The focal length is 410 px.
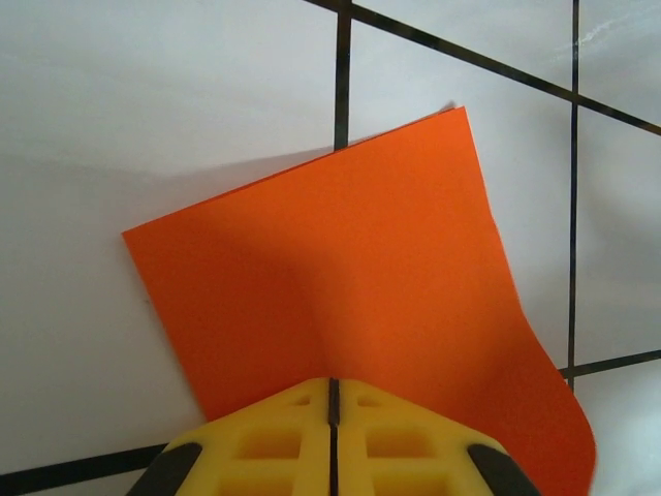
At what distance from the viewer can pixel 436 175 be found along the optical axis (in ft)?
0.365

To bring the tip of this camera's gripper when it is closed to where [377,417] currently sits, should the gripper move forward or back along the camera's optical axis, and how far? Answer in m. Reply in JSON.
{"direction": "back", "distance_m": 0.021}

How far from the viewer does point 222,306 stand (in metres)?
0.082

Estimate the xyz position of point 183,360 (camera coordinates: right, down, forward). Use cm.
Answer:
(-2.8, 2.1, 7.9)

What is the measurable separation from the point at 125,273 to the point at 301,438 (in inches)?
1.71

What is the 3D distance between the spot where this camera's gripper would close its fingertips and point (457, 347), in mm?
41

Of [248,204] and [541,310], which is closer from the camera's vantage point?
[248,204]

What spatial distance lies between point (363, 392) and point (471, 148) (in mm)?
76

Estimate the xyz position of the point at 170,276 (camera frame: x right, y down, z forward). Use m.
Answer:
(-0.030, 0.005, 0.078)

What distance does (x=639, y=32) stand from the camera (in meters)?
0.173

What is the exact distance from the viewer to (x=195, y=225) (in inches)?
3.14

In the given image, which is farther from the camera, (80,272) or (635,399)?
(635,399)

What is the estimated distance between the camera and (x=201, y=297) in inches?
3.18

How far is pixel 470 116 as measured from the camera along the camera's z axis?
0.121 metres

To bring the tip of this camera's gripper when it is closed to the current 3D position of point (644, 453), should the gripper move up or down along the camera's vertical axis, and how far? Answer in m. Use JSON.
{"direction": "down", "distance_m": 0.053}

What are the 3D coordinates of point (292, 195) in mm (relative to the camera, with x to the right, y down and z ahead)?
(-8, -12, 90)

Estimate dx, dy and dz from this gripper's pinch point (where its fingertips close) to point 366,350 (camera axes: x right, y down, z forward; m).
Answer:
(0.008, -0.010, 0.005)

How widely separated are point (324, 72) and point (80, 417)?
0.087 meters

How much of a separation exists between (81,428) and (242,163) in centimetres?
5.8

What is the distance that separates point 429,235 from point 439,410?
0.157 ft

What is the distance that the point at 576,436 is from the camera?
5.56 inches

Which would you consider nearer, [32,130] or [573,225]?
[32,130]

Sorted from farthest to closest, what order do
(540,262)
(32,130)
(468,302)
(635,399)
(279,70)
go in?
1. (635,399)
2. (540,262)
3. (468,302)
4. (279,70)
5. (32,130)

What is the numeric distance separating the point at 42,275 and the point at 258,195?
0.135ft

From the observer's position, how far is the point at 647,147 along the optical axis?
17.6 centimetres

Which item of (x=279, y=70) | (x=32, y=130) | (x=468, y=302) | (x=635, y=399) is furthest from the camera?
(x=635, y=399)

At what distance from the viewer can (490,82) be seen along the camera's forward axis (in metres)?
0.125
